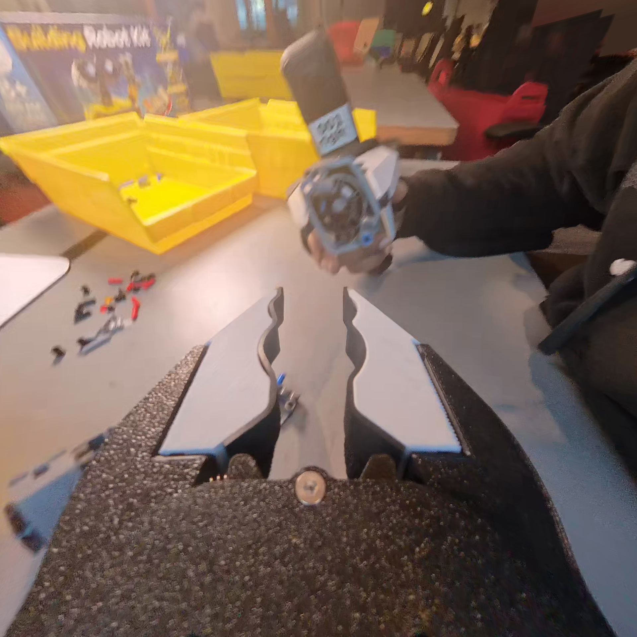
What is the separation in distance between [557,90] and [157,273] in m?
1.305

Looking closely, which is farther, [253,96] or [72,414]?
[253,96]

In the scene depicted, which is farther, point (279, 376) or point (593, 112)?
point (593, 112)

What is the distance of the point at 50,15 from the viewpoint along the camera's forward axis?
0.384 m

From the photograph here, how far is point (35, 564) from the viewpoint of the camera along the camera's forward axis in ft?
0.490

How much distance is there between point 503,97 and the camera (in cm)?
98.4

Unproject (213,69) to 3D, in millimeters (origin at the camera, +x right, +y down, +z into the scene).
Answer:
(-321, -760, 815)

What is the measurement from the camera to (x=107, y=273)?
33.3cm

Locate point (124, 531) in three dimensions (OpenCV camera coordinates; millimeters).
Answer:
(-35, 38, 48)

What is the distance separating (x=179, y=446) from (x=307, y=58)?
0.906ft

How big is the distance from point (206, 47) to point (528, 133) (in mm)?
956

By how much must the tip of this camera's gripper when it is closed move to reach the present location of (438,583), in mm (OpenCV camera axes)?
(18, 55, -112)

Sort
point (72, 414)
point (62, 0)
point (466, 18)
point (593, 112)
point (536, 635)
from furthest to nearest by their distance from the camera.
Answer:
1. point (466, 18)
2. point (62, 0)
3. point (593, 112)
4. point (72, 414)
5. point (536, 635)

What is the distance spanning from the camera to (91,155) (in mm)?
456

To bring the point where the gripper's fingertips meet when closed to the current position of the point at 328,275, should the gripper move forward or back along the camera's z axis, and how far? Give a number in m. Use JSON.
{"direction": "forward", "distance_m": 0.173}

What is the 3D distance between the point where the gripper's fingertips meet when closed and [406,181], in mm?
240

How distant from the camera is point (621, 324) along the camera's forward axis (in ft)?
0.587

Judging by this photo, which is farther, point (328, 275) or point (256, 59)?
point (256, 59)

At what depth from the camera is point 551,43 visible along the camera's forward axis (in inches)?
34.42

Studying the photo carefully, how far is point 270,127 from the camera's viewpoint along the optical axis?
598 millimetres

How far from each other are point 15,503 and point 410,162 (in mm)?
730

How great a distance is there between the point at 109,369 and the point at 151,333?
4.5 centimetres

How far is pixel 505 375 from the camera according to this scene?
229 millimetres

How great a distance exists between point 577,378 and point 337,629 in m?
0.276

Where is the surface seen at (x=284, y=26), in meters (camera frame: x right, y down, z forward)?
(-0.350, -2.976, 2.726)

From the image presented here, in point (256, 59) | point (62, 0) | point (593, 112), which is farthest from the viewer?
point (256, 59)

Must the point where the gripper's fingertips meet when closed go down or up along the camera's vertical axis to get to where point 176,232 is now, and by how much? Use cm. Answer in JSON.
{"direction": "up", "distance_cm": 9.7}
